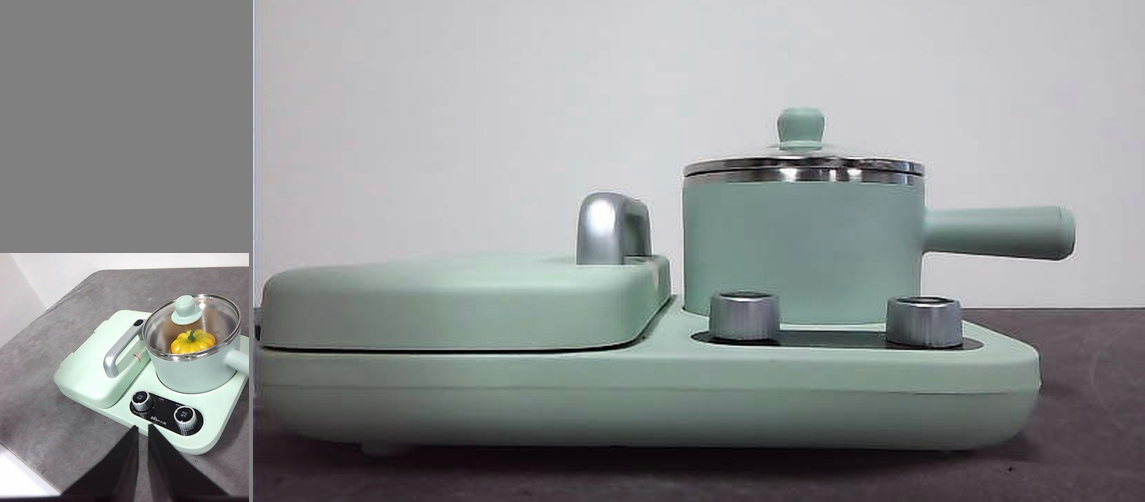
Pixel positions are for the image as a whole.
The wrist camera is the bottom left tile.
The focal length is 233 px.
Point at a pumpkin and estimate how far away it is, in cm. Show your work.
Position in the image: (193, 342)
Edges: (171, 343), (215, 338)
Size in pixels = √((215 - 171)² + (343 - 338)²) = 44 px
True size ≈ 7.6 cm
Depth = focal length × true size / size in pixels = 233 × 7.6 / 44 = 40.2 cm
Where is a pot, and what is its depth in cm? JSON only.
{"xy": [195, 370], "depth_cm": 35.0}
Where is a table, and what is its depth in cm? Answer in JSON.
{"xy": [34, 393], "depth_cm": 61.3}
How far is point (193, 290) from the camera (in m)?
0.717
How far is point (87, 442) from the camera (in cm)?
46.2
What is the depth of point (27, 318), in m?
1.457
